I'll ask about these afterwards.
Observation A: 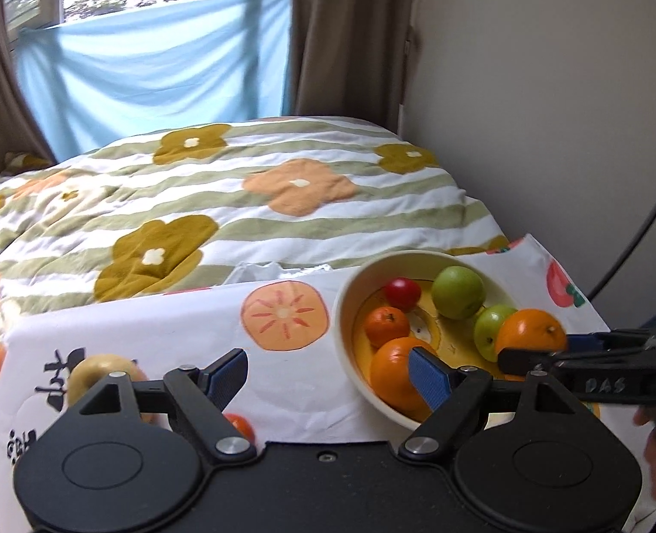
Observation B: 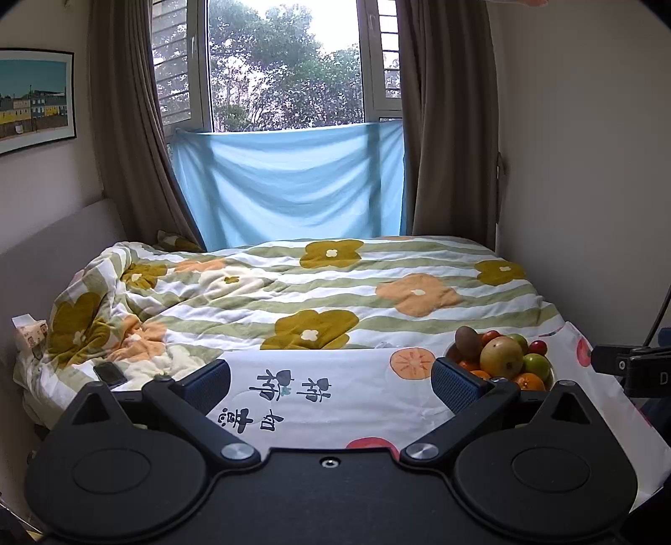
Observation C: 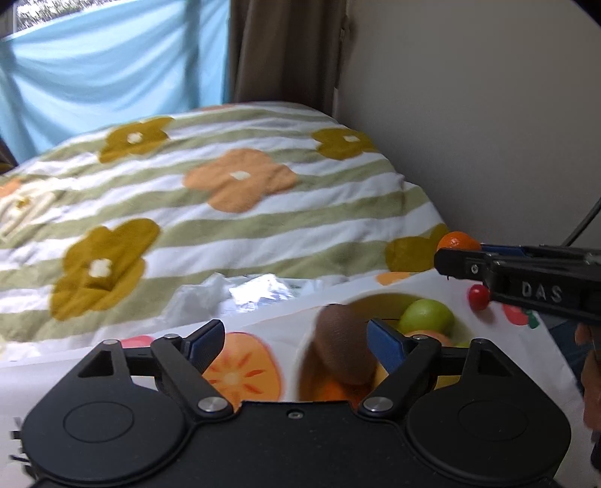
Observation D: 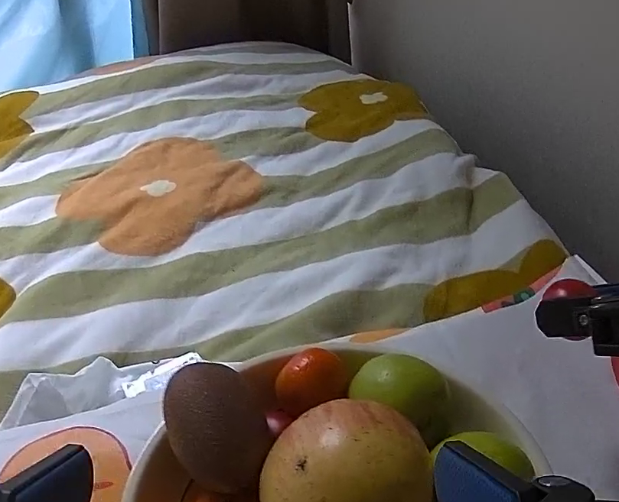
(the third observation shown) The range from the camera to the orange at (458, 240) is 17.7cm.
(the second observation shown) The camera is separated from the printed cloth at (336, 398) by 45.6cm.
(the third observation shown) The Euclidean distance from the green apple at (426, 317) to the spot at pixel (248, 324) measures 16.3cm.
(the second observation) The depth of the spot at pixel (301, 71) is 137.5cm.
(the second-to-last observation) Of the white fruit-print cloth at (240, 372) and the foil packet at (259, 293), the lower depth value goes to the white fruit-print cloth.
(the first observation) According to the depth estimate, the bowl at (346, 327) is 26.9cm from the camera.
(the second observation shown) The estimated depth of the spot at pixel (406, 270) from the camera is 120.7cm.
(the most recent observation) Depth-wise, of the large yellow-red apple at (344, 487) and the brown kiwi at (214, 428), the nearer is the large yellow-red apple.
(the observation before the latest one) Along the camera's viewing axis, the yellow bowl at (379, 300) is 25.3cm out.
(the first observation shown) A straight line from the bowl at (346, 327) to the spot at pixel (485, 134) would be 97.4cm long.
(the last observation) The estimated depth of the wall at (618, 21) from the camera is 70.7cm.
